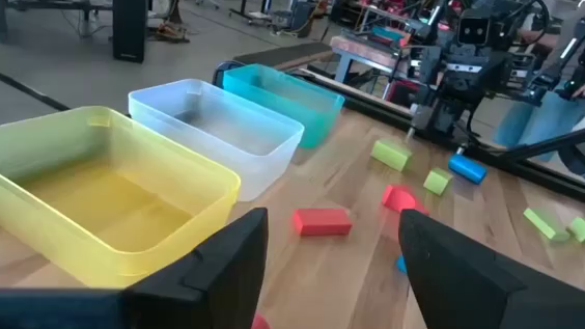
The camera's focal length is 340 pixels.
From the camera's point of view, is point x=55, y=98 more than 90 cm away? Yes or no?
yes

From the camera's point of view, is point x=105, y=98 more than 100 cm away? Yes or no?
yes

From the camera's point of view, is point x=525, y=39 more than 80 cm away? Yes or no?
no

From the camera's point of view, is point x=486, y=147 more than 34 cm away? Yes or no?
yes

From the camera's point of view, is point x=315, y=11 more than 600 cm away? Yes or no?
no

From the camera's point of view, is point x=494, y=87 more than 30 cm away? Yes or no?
yes

